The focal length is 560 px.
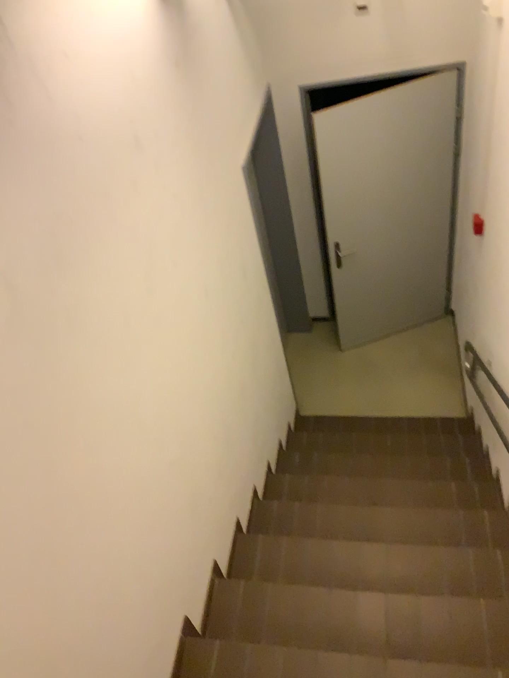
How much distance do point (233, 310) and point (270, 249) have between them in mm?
1818

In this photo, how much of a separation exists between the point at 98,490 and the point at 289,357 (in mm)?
3402

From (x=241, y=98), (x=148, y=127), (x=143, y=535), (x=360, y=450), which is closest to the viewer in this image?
(x=143, y=535)

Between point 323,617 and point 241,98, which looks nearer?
point 323,617

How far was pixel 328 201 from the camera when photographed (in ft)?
12.1

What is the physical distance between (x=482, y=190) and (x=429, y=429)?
1573 mm

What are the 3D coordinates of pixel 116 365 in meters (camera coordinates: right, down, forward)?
(-0.35, 0.09, 1.45)

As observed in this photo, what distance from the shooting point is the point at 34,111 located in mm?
1135

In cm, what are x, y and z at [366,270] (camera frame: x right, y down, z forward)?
(82, -45, 410)

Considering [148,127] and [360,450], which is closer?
[148,127]

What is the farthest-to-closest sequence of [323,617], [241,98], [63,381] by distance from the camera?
[241,98] > [323,617] > [63,381]

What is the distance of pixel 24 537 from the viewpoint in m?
1.07

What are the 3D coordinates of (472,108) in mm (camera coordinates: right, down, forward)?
(1252, -1279, 3223)

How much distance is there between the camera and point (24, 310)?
110 cm

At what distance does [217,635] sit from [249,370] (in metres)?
1.14

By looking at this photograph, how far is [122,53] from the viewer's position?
1.53 m

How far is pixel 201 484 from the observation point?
2016 mm

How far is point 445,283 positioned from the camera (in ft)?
14.5

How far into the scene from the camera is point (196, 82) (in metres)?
2.10

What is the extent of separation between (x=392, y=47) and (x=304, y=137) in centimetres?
75

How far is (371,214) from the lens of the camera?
150 inches

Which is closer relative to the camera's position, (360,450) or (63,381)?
(63,381)

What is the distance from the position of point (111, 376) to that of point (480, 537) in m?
1.88
